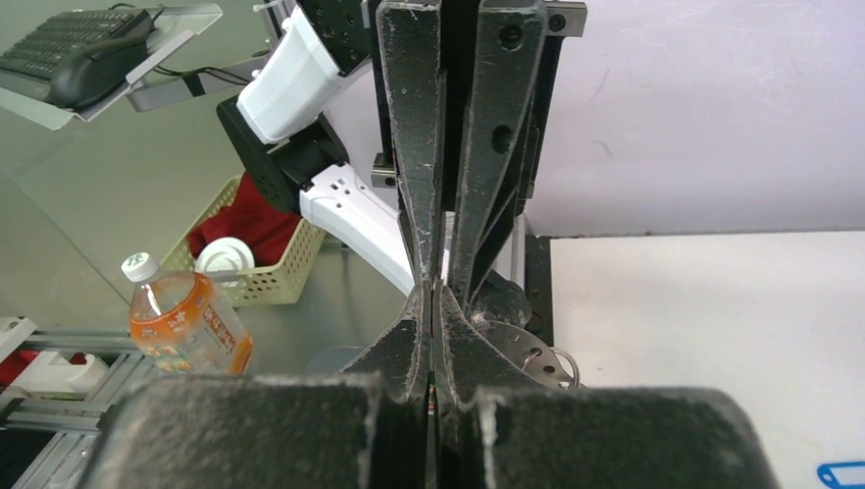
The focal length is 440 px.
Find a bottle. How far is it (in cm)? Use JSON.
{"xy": [188, 331], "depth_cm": 48.1}
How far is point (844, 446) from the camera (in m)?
0.398
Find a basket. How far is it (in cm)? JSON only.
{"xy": [268, 284], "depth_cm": 63.3}
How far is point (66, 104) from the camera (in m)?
0.396
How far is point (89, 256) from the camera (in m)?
1.290
